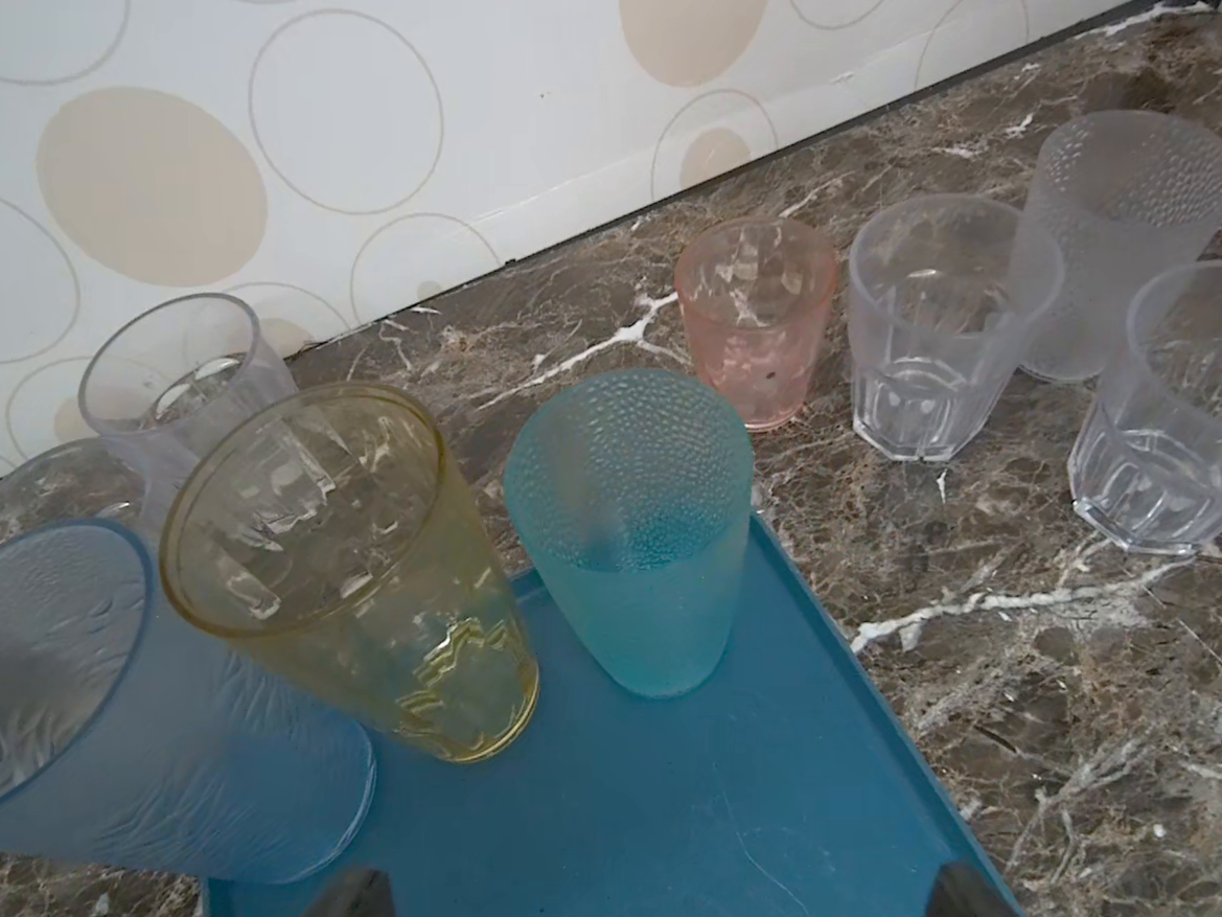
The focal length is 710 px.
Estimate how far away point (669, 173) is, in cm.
51.0
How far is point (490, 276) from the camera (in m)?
0.50
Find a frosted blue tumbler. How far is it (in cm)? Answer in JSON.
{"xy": [247, 774], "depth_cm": 22.3}
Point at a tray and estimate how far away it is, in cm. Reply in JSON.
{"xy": [658, 887], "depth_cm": 26.3}
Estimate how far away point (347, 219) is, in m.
0.44
